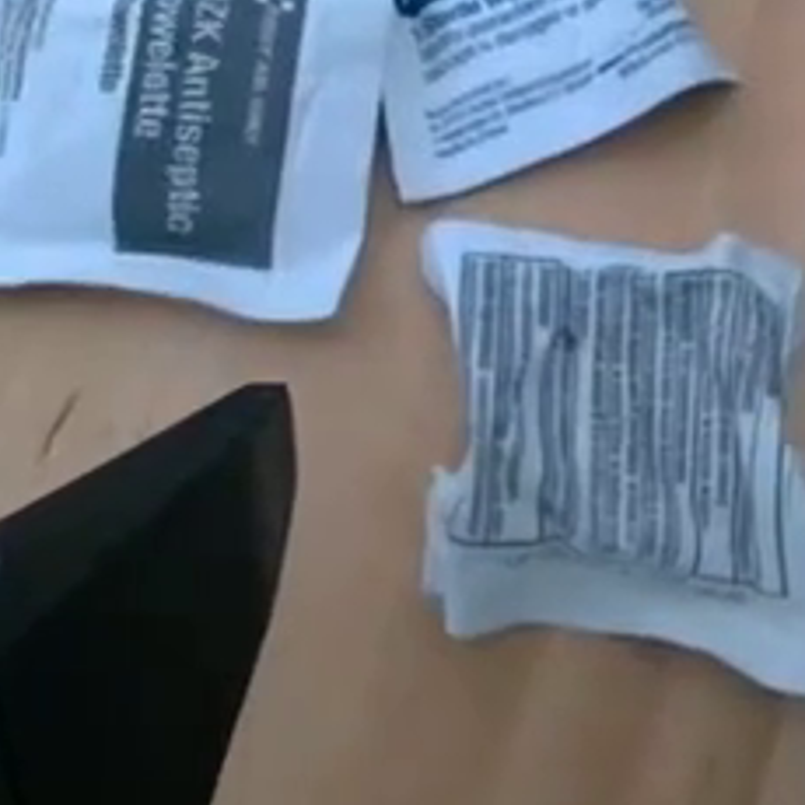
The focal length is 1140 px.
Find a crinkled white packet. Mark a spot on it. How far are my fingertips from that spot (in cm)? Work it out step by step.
Where the fingertips would meet: at (643, 443), depth ≈ 11.0 cm
Crinkled white packet: at (617, 446), depth ≈ 12.0 cm
Forward = object depth − fingertip depth = 12.0 − 11.0 = 1.0 cm
Right of the fingertips ≈ -0.2 cm
Down from the fingertips ≈ 0.2 cm
Total distance = √(forward² + right² + down²) = √(1.0² + (-0.2)² + 0.2²) = 1.0 cm
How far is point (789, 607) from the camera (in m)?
0.114
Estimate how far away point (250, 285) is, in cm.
13.1
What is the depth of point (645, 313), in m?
0.126
